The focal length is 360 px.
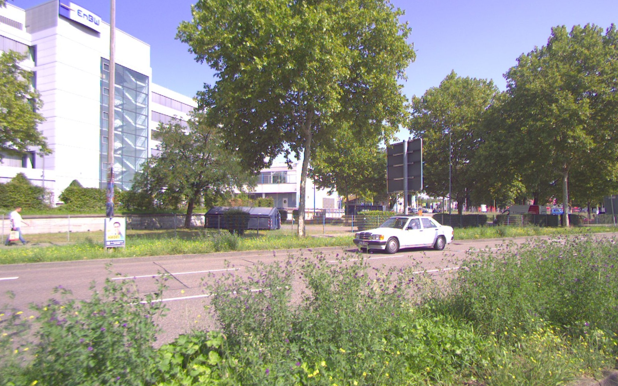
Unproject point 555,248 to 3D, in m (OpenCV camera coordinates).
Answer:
(3.28, 0.71, 4.76)

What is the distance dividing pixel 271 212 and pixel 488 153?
60.5 ft

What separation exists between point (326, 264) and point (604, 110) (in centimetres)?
2683

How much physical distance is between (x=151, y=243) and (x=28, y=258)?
3.17m

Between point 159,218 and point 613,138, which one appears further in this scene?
point 159,218

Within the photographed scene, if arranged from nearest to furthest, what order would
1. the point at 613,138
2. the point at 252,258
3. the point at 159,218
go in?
the point at 252,258 → the point at 613,138 → the point at 159,218

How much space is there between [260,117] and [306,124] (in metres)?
2.51

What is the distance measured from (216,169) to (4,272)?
18.1m

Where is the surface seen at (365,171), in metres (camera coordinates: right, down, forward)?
(6.34, -2.27, 40.93)

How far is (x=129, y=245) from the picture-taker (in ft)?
38.6

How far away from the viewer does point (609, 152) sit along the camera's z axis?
31.0m

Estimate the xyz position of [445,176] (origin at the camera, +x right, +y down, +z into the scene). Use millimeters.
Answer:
(13794, -1574, 36280)

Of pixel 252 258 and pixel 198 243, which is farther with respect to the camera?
pixel 198 243

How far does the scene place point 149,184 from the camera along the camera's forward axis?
88.9ft

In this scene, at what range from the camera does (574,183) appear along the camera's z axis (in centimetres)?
4191

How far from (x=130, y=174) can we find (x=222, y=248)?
2126cm

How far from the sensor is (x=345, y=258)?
10.9 meters

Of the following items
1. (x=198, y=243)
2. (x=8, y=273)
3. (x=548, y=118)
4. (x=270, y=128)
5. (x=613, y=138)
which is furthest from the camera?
(x=613, y=138)

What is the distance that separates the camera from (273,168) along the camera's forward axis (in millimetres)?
78724

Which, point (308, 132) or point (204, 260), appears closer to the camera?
point (204, 260)

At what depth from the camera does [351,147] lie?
39915mm

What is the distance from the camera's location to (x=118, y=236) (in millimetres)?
11784

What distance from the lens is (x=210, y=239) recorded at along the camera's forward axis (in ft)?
40.9
